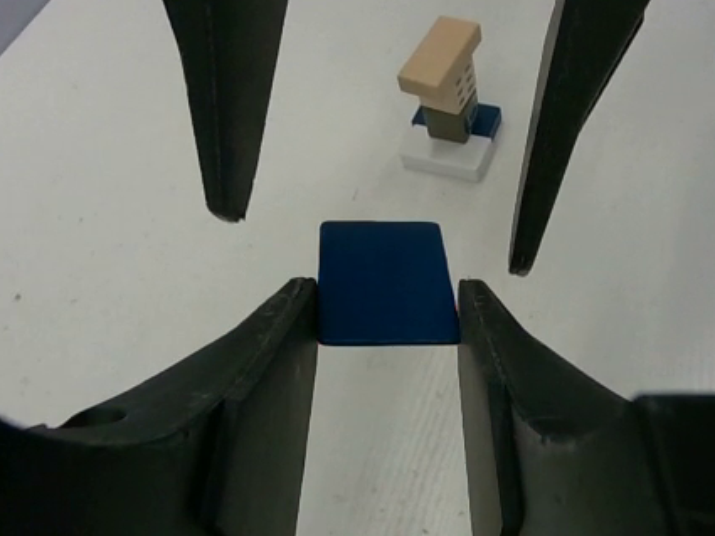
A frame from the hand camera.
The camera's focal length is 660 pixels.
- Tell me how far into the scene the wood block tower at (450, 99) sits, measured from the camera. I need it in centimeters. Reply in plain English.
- It's about 41.6 cm away.
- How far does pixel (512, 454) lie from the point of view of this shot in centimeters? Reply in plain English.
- Pixel (512, 454) sits about 7.1 cm away.
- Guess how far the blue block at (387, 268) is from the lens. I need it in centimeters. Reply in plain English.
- 15.4 cm or so.
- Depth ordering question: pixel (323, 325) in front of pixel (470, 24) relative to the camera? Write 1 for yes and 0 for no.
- 1
